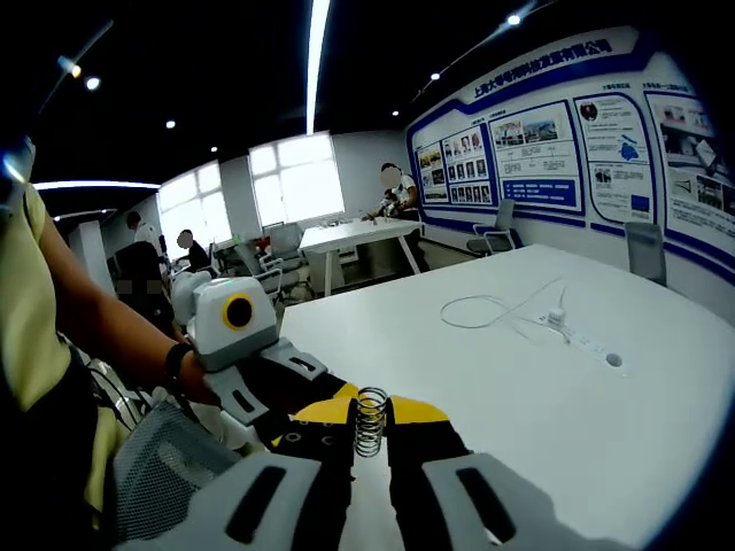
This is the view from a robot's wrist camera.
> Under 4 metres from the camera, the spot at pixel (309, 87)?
Yes
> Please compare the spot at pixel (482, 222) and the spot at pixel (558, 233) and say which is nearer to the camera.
The spot at pixel (558, 233)
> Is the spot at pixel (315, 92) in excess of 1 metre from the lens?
Yes
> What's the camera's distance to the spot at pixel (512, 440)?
0.2 metres
